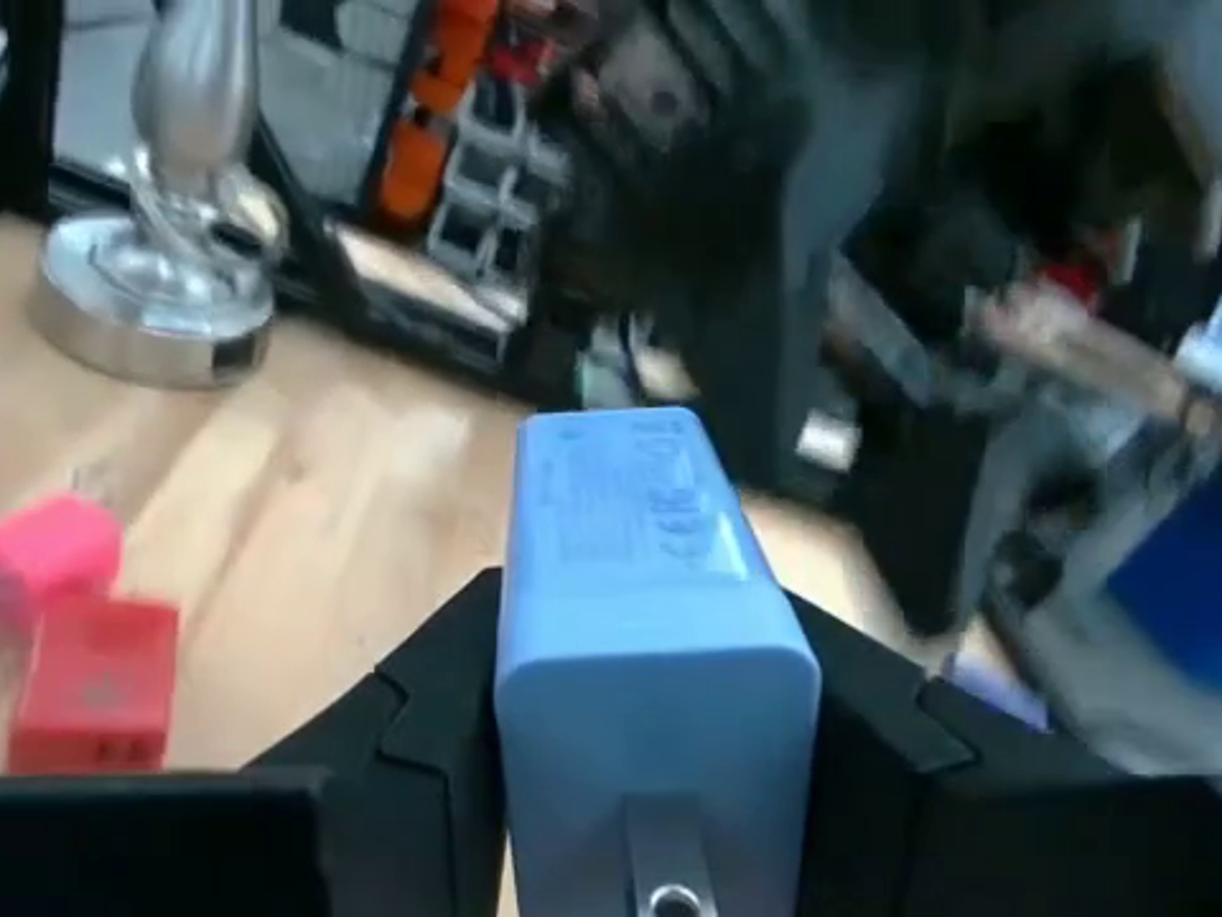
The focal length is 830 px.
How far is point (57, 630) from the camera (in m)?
0.264
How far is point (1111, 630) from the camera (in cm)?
258.3
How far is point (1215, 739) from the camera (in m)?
2.300
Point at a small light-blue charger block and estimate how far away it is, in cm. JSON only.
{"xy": [658, 666], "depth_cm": 6.8}
